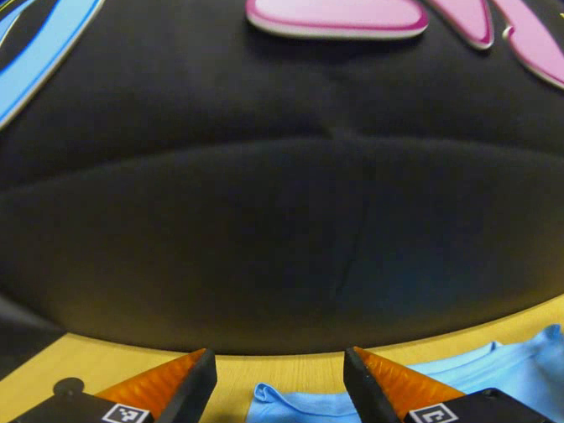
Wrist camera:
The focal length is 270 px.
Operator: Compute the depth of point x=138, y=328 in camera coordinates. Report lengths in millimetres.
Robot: 246 mm.
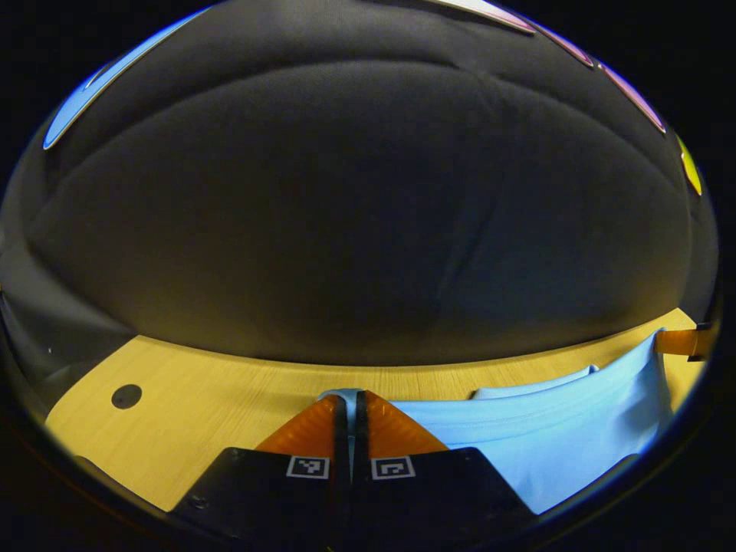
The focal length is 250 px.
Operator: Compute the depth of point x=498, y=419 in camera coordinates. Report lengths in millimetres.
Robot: 151 mm.
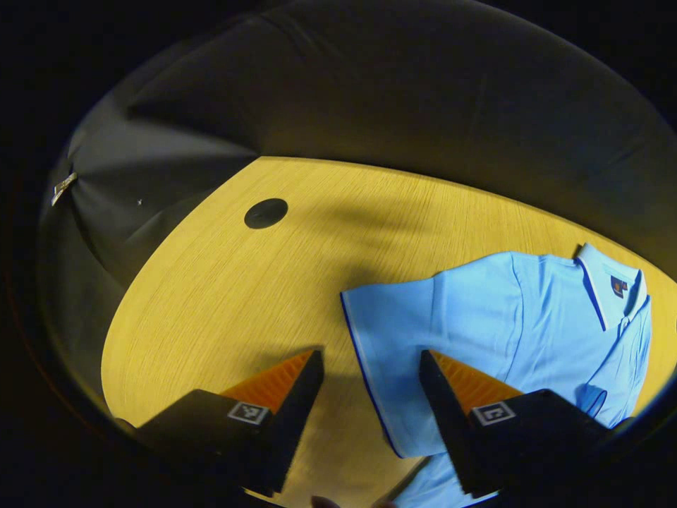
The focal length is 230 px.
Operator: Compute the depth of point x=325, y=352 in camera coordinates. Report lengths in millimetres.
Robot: 141 mm.
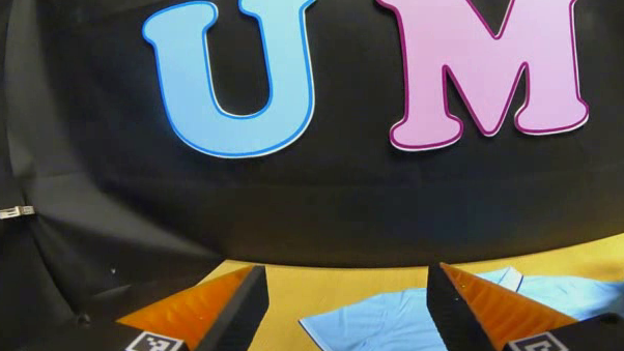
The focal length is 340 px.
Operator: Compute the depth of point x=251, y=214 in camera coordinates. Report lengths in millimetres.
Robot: 648 mm.
